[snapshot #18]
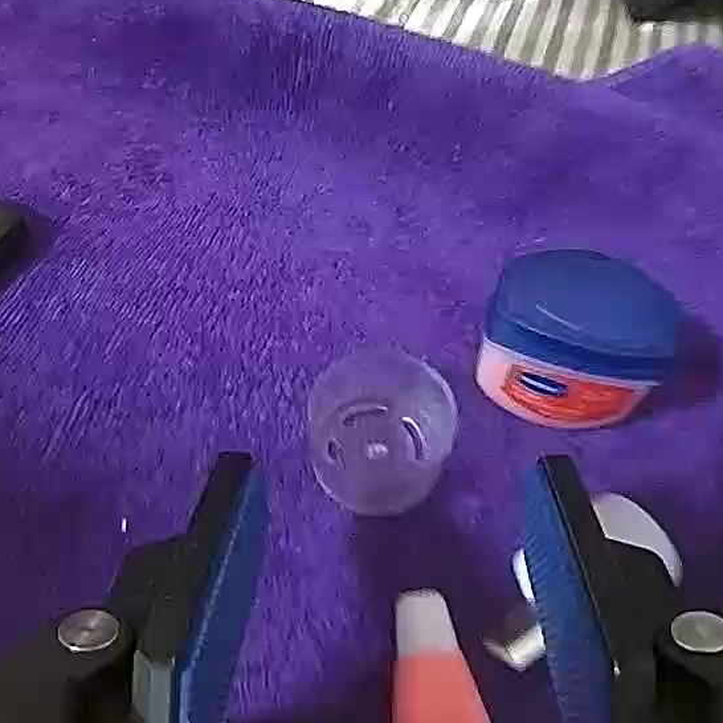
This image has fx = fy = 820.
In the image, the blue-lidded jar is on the right.
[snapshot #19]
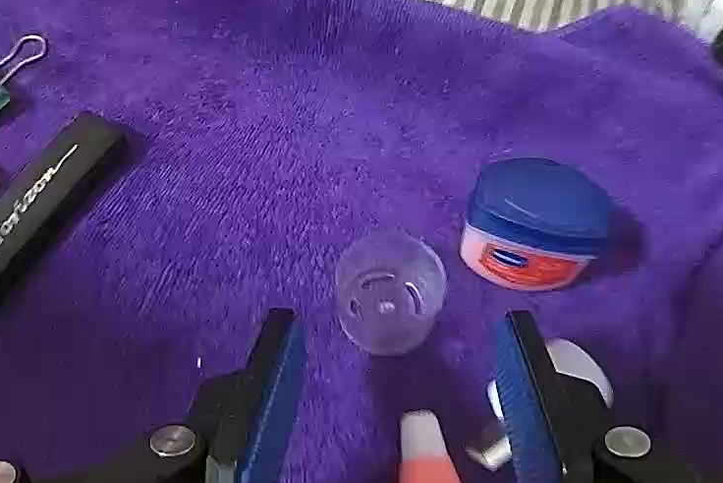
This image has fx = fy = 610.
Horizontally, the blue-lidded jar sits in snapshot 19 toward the right.
